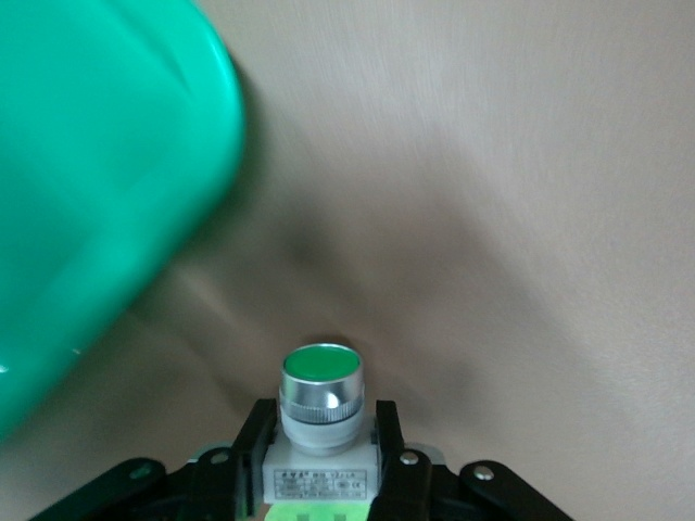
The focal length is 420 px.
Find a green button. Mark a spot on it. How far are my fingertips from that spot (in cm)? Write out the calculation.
Where the fingertips would meet: pixel (324, 424), depth ≈ 16.4 cm
Green button: pixel (321, 363), depth ≈ 14.5 cm
Forward = object depth − fingertip depth = 14.5 − 16.4 = -1.9 cm
Right of the fingertips ≈ 0.0 cm
Down from the fingertips ≈ -2.9 cm
Distance = √(forward² + right² + down²) = √((-1.9)² + 0.0² + (-2.9)²) = 3.5 cm
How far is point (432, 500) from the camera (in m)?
0.10
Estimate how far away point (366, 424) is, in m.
0.15
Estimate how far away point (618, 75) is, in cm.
13.8
